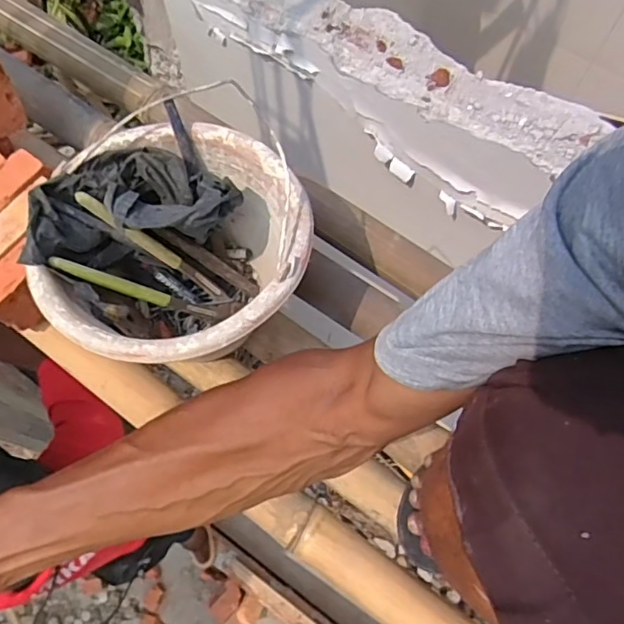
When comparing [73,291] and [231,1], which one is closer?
[73,291]

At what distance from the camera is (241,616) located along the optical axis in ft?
7.63

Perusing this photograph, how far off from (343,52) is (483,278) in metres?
0.89

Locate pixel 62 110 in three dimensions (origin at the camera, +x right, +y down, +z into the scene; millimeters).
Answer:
(-343, -277, 764)

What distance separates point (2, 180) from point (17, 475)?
0.40 metres

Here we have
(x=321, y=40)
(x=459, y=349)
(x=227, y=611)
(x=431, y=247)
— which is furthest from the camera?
(x=227, y=611)

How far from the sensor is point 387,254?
67.5 centimetres

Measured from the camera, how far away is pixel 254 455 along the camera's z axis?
0.34 meters

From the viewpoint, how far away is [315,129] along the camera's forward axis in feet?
3.96

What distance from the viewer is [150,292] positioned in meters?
0.55

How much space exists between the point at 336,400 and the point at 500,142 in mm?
751

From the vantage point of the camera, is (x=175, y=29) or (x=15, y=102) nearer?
(x=15, y=102)

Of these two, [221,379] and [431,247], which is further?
[431,247]

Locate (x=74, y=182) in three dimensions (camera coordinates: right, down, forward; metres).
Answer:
(-0.226, -0.123, 0.527)

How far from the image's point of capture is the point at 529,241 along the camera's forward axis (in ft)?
0.84

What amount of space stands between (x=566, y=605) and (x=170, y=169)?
480 millimetres

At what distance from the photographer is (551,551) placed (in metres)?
0.16

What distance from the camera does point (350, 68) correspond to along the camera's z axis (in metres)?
1.02

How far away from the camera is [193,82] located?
4.803ft

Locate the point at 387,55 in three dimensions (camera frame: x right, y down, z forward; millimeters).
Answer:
(136, -462, 1002)

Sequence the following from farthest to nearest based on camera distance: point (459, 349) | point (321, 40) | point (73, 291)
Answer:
point (321, 40)
point (73, 291)
point (459, 349)

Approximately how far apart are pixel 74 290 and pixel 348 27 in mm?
778

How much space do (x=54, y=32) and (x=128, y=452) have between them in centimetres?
73.9
